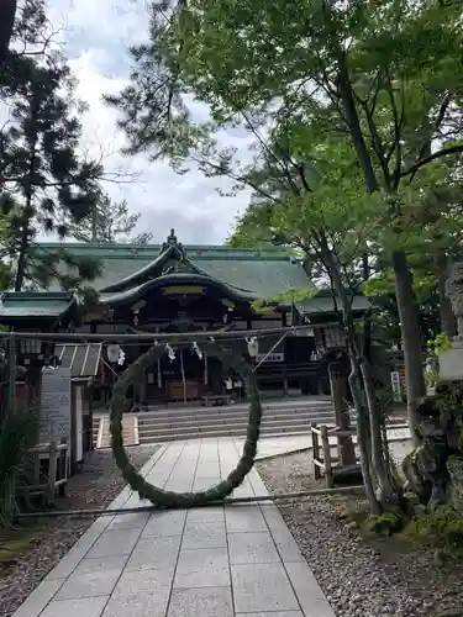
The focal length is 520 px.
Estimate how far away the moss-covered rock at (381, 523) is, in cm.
509.4
